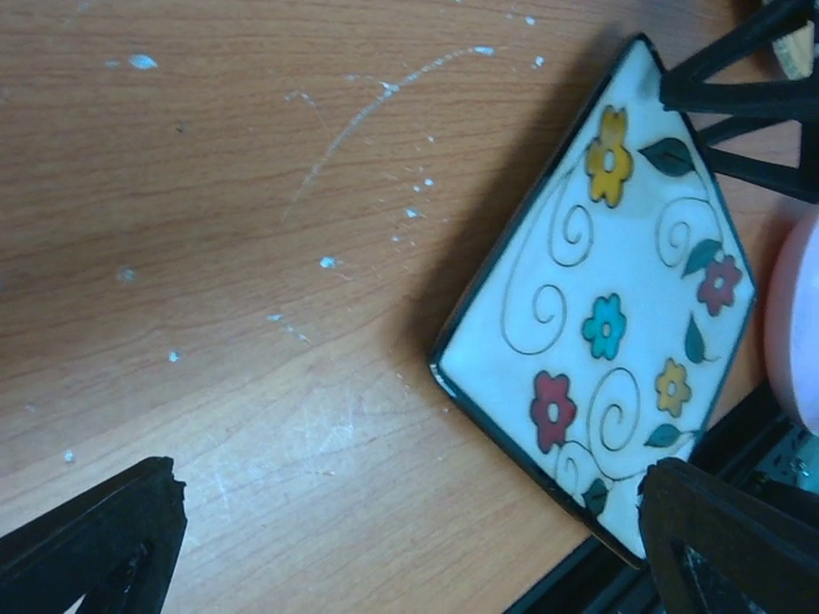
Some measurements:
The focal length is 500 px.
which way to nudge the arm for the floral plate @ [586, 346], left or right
Right, no doubt.
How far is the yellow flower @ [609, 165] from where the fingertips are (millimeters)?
Around 213 mm to the yellow flower @ [609, 165].
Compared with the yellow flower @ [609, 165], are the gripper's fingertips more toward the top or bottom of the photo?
The gripper's fingertips are nearer the bottom of the photo than the yellow flower @ [609, 165].
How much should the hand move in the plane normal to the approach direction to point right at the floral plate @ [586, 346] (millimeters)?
Shift 88 mm to the right and 50 mm down.
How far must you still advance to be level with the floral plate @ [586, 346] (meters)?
Approx. 0.149 m.
